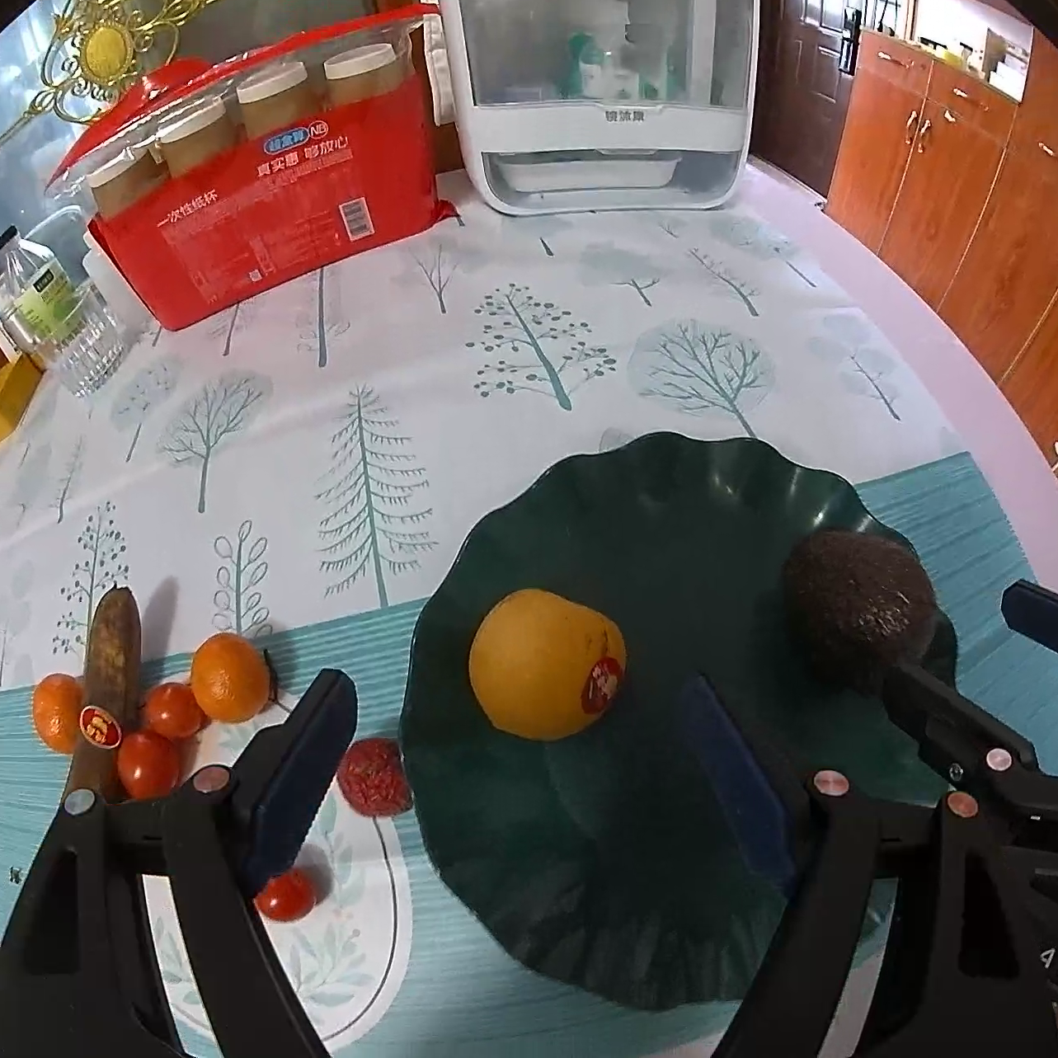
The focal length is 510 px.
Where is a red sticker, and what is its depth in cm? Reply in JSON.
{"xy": [603, 684], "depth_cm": 16.2}
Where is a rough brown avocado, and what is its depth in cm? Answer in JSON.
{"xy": [858, 613], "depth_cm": 15.7}
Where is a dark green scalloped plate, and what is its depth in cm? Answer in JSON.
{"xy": [684, 908], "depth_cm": 14.8}
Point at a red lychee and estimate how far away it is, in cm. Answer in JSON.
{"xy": [374, 774], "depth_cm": 17.0}
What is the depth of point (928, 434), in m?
0.249
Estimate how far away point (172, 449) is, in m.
0.295
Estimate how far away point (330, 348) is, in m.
0.322
